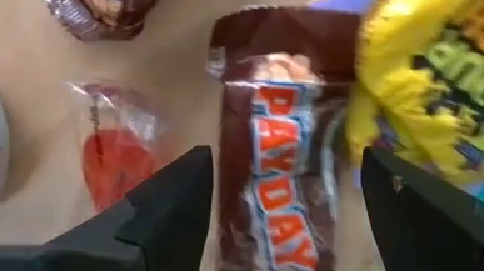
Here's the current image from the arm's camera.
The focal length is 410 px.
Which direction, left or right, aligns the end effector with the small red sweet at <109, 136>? That's left.
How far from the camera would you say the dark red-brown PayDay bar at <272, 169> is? I'd estimate 110 millimetres.
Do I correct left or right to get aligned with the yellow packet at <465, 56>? The answer is right.
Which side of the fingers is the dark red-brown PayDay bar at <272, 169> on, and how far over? Approximately 6 millimetres left.
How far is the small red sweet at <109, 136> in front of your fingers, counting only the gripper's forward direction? 15 millimetres along the approach axis.
